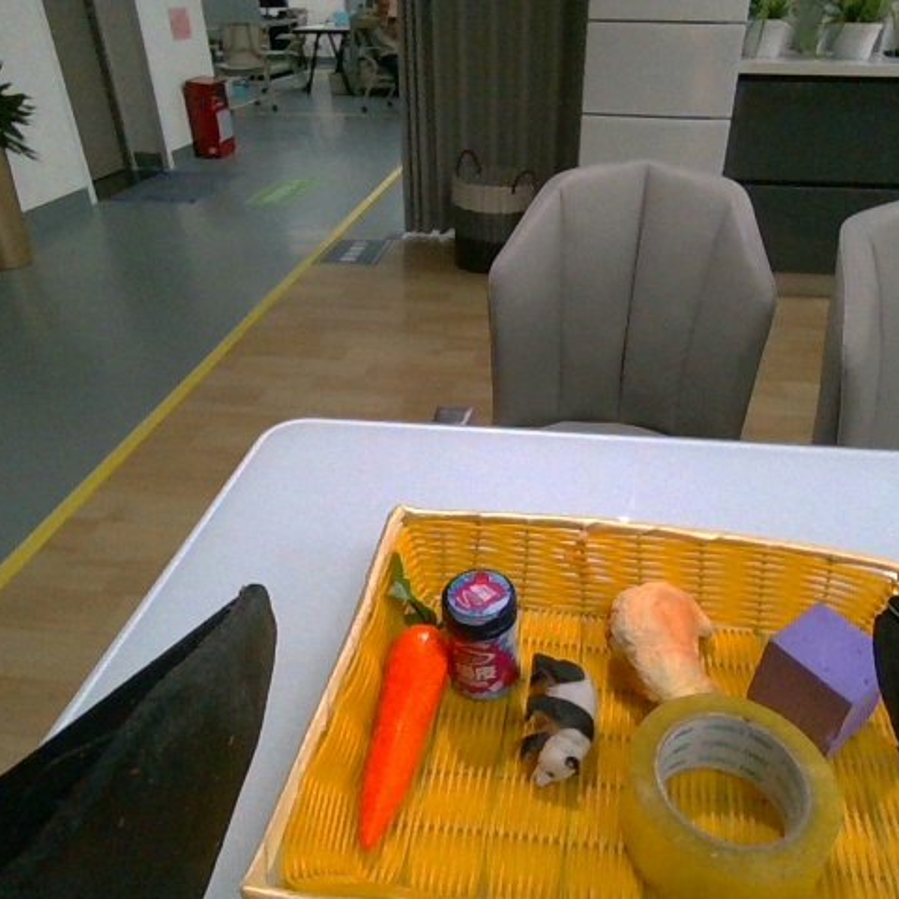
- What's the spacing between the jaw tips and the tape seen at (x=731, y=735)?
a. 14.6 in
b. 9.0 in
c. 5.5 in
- a. 14.6 in
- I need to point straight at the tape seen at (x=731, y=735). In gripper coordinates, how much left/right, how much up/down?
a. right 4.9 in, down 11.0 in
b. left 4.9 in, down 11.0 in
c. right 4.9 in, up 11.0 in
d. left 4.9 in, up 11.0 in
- a. right 4.9 in, down 11.0 in
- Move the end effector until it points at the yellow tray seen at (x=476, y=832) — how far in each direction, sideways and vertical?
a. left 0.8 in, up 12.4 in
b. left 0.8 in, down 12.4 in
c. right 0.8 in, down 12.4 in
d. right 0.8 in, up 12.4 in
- b. left 0.8 in, down 12.4 in
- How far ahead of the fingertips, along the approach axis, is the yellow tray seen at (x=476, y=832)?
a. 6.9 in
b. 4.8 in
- a. 6.9 in
